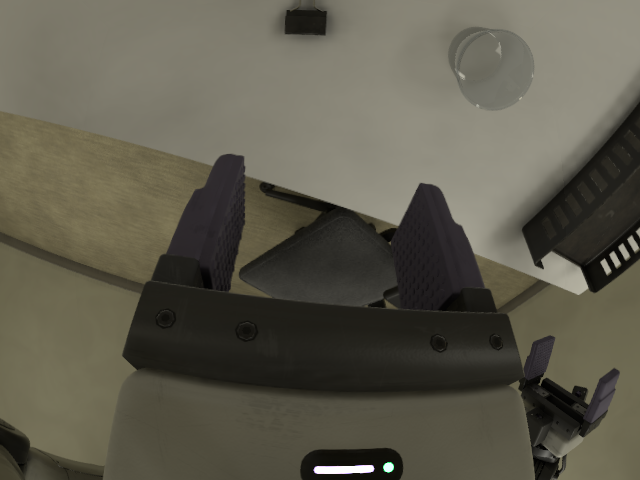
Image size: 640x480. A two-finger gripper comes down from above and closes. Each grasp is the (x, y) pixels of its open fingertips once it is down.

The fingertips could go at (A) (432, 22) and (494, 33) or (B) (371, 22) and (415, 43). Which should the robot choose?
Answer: A

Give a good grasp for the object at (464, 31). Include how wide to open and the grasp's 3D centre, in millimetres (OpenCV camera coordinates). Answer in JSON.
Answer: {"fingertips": [[440, 32], [469, 49]], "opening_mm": 30, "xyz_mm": [111, -164, 205]}

